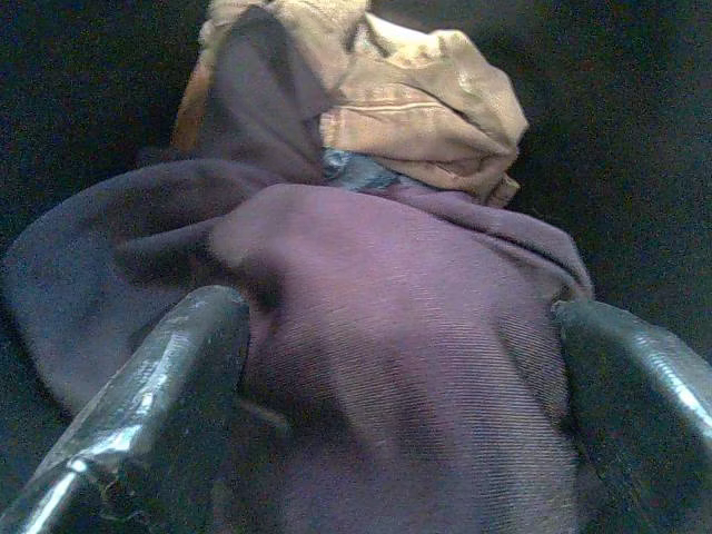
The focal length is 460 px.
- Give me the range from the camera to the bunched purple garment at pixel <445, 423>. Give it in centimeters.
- Approximately 7.7 centimeters.
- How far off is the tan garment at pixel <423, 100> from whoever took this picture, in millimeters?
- Maybe 198 millimeters.
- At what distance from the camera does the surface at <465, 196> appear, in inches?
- That's 7.8 inches.
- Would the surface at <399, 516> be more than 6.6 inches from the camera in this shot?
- Nope
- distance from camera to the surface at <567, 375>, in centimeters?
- It's roughly 8.9 centimeters from the lens.
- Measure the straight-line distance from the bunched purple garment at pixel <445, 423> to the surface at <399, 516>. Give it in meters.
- They're about 0.017 meters apart.
